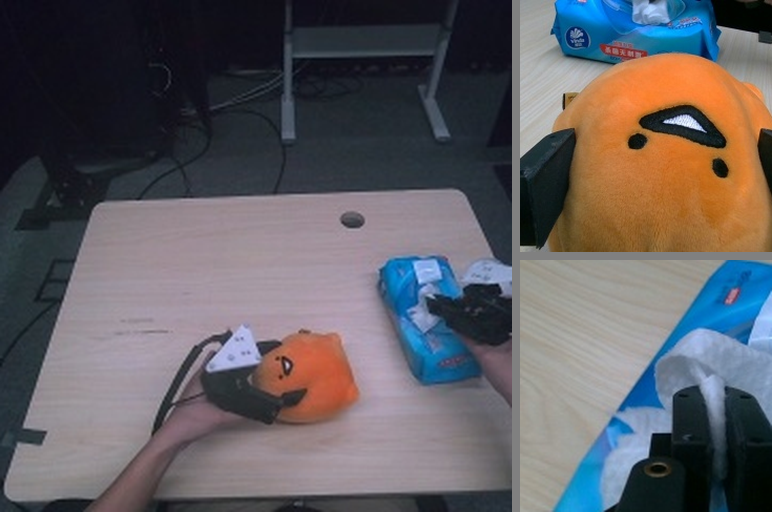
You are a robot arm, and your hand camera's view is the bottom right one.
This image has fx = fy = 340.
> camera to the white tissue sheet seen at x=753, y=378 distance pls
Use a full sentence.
Measured from the camera, the white tissue sheet seen at x=753, y=378 is 4.6 inches away.
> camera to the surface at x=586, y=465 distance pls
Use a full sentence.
Measured from the camera, the surface at x=586, y=465 is 4.6 inches away.
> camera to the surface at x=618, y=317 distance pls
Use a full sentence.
Measured from the camera, the surface at x=618, y=317 is 10.1 inches away.
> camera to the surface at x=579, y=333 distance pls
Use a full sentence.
Measured from the camera, the surface at x=579, y=333 is 9.8 inches away.
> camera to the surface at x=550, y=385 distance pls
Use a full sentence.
Measured from the camera, the surface at x=550, y=385 is 8.8 inches away.
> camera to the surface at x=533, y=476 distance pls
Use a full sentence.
Measured from the camera, the surface at x=533, y=476 is 7.5 inches away.
